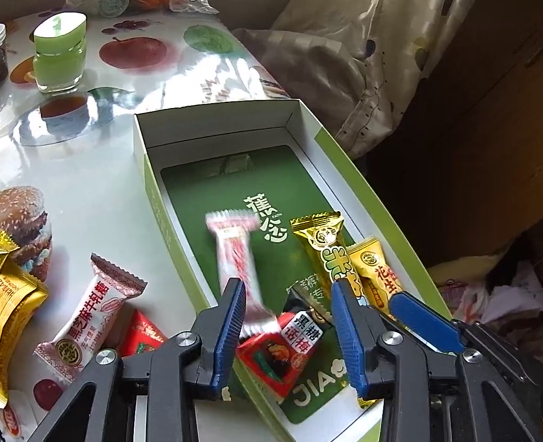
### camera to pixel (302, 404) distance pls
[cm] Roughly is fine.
Roughly 14 cm from the viewpoint.

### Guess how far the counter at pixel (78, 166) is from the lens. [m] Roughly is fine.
Depth: 0.16 m.

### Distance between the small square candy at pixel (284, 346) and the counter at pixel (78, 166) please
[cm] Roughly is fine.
Close to 18 cm.

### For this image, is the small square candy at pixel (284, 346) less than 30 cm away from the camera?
Yes

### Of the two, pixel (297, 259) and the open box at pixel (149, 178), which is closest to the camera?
The open box at pixel (149, 178) is the nearer one.

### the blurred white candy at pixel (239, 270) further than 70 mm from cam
Yes

